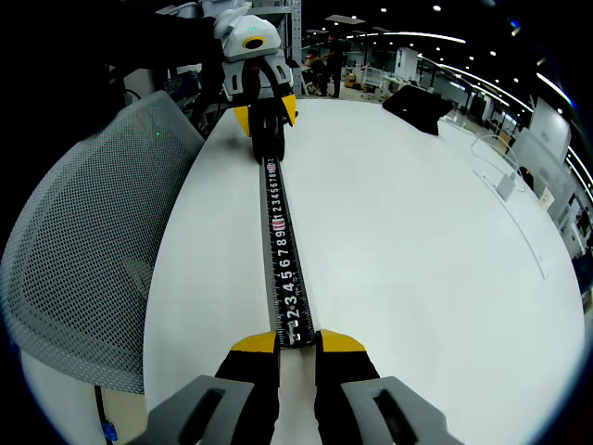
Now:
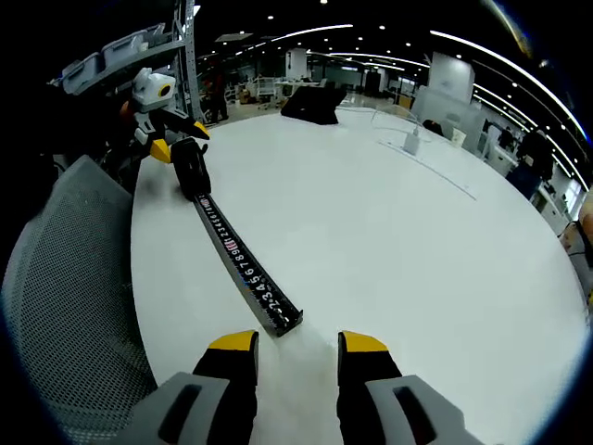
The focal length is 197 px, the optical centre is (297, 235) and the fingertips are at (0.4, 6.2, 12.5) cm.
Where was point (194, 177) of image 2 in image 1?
[267, 137]
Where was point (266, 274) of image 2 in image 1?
[300, 274]
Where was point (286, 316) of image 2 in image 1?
[299, 333]
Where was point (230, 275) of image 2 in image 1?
[262, 256]
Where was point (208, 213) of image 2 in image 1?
[269, 180]
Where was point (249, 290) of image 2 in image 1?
[274, 285]
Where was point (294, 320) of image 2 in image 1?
[305, 341]
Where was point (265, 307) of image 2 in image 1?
[282, 313]
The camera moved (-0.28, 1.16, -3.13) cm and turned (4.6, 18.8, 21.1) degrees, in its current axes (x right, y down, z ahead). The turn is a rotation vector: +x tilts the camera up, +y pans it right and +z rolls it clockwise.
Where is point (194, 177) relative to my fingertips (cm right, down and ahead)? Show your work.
In image 1: (267, 137)
Lens distortion: too large to triangulate
Depth ~ 25.0 cm
Right of the camera ~ -15.1 cm
Down from the camera ~ -8.4 cm
Offset = (right, down, depth) - fingertips = (-15.1, -8.4, 25.0) - (0.4, 6.2, 12.5) = (-15.5, -14.6, 12.5) cm
Between the fingers? no
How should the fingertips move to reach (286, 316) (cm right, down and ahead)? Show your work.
In image 1: (299, 333)
Lens distortion: small
With the camera's turn undone = (299, 333) rotated by (-4.6, -18.8, -21.1) degrees = (274, 360)
Shift in y = 360 - 316 = 44 px
Pixels from centre = 360 - 235 = 125 px
Depth = (focal length * move down - pixels from centre * move ahead) / shift = (197 * 1.16 - 125 * (-3.13)) / 44 = (228.52 - (-391.25)) / 44 = 619.77 / 44 = 14.1 cm
Right of the camera ~ -0.9 cm
Down from the camera ~ 6.2 cm
Offset = (right, down, depth) - fingertips = (-0.9, 6.2, 14.1) - (0.4, 6.2, 12.5) = (-1.3, 0.0, 1.6) cm
Between the fingers? no
